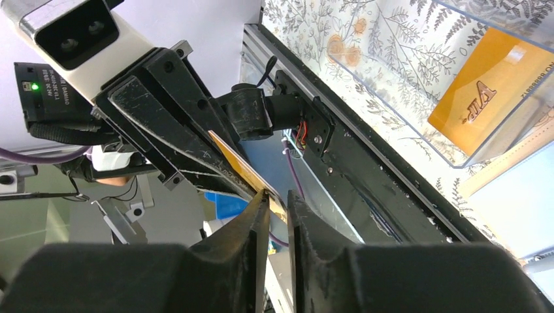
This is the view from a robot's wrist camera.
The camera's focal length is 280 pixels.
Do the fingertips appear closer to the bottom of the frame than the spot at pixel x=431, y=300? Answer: No.
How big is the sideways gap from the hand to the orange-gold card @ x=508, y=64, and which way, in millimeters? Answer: 157 millimeters to the right.
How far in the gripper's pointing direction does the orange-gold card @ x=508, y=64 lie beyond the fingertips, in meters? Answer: 0.091 meters.
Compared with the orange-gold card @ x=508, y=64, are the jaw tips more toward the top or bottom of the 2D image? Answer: Bottom.
